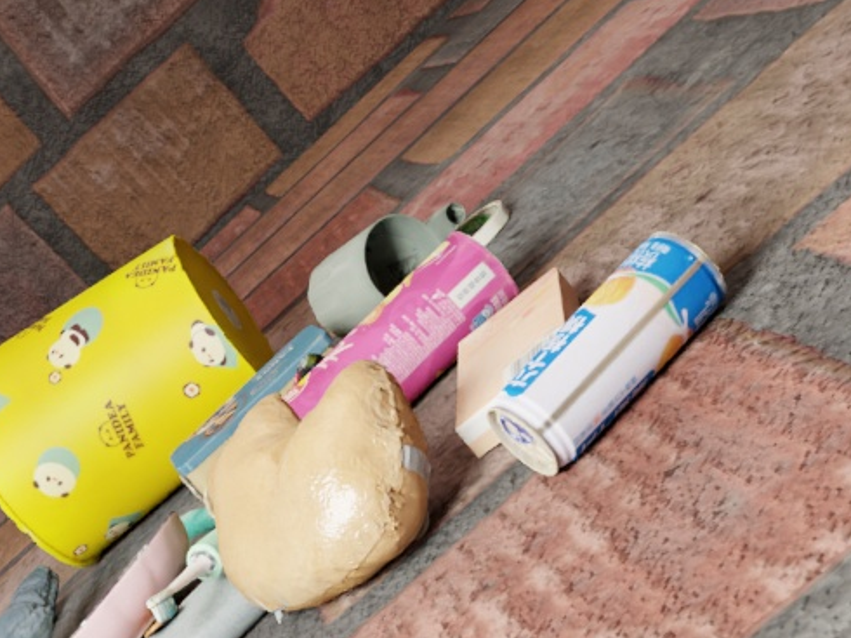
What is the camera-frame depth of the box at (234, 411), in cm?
133.1
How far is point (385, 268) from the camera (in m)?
1.34
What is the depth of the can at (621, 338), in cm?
84.0
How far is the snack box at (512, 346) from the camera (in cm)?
99.5
